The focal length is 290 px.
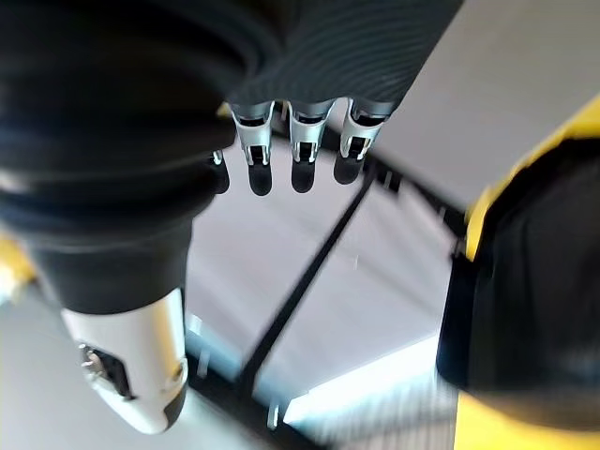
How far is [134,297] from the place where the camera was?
7.2cm

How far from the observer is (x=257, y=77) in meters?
0.069

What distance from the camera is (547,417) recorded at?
0.647 ft

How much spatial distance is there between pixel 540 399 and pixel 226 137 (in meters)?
0.278

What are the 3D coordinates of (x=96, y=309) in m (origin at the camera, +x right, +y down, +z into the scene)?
(-0.046, 0.017, 0.071)

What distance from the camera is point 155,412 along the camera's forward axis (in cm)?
9.7

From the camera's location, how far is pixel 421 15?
0.199 ft

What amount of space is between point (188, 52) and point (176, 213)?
2.9 cm

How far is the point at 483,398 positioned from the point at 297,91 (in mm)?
283

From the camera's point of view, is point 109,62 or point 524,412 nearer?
point 109,62

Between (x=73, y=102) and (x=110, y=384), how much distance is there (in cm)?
7.8

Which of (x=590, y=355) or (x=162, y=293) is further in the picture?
(x=590, y=355)

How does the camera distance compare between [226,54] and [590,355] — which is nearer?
[226,54]

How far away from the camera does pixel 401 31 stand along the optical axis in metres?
0.064

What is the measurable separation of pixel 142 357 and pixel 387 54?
0.101 metres

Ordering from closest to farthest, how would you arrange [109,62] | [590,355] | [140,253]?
[109,62], [140,253], [590,355]

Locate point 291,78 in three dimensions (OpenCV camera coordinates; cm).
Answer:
(0.1, -3.9, 7.2)

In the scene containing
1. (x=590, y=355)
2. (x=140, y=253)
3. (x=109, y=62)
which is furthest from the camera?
(x=590, y=355)

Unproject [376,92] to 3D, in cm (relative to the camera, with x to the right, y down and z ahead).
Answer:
(2.5, -4.1, 8.3)

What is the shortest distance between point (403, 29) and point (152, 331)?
9.4cm

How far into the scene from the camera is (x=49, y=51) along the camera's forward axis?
1.58 inches

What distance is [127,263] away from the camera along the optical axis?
6.5 centimetres

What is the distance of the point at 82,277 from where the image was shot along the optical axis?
6.5cm
